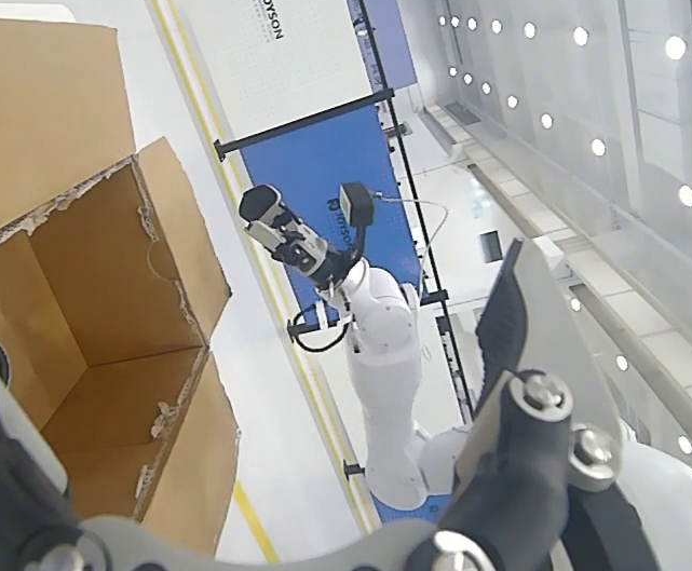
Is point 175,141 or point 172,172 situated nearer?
point 172,172

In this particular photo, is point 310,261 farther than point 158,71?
No

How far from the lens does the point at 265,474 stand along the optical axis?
9.204 ft

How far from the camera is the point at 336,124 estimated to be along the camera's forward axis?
310.2cm

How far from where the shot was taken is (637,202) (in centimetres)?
647.0

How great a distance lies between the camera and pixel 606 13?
5.750m

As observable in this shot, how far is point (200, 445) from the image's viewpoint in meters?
0.495

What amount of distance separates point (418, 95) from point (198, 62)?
5.447 metres

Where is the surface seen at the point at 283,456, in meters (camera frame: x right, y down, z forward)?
(-0.369, 0.994, 3.123)

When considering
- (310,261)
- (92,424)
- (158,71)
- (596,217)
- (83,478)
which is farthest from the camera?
(596,217)

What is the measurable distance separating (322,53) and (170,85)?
890 millimetres

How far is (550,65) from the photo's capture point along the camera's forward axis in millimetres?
6967

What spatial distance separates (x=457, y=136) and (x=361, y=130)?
501.7 centimetres

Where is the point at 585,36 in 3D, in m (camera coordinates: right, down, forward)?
(2.825, -2.921, 6.176)

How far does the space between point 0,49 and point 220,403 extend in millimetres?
425

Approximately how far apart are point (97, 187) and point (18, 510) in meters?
0.492

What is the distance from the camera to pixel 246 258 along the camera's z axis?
334.9 centimetres

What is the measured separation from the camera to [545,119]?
7.477m

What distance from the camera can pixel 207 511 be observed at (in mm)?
485

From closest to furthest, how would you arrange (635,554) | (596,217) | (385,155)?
(635,554) < (385,155) < (596,217)

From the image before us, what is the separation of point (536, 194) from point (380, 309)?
25.060 ft

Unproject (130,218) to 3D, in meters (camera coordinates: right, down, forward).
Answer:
(-0.223, -0.068, 0.509)

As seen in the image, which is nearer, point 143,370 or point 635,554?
point 635,554
